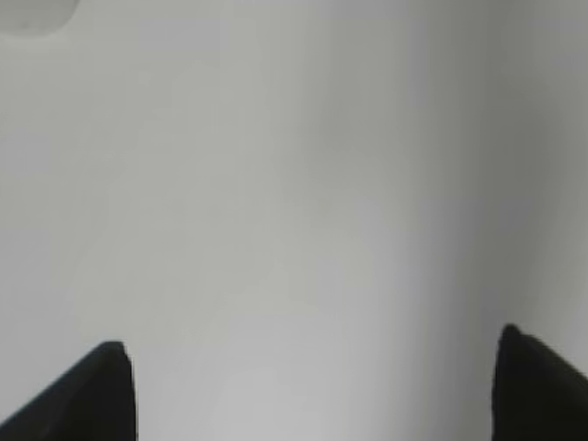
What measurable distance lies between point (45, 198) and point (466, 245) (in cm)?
20.8

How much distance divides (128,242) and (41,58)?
0.100 m

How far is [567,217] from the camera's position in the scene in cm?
32.3

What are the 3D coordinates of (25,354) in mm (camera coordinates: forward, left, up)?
(348, 133, -67)

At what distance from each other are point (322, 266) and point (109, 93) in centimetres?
13.5

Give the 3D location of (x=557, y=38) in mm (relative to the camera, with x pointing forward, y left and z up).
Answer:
(324, -125, 86)

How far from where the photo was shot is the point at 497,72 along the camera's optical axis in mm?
327

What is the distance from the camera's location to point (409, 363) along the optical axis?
0.330 meters

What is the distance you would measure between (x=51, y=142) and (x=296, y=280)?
139mm

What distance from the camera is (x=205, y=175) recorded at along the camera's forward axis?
1.115ft

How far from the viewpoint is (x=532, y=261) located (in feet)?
1.066

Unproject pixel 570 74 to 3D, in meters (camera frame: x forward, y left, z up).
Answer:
(0.323, -0.131, 0.069)

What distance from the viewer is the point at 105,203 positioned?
0.345 m

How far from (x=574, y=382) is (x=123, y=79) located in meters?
0.290

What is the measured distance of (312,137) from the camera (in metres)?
0.335

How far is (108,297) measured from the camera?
1.130 feet

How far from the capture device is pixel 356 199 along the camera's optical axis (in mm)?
333

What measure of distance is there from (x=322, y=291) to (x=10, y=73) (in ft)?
0.616
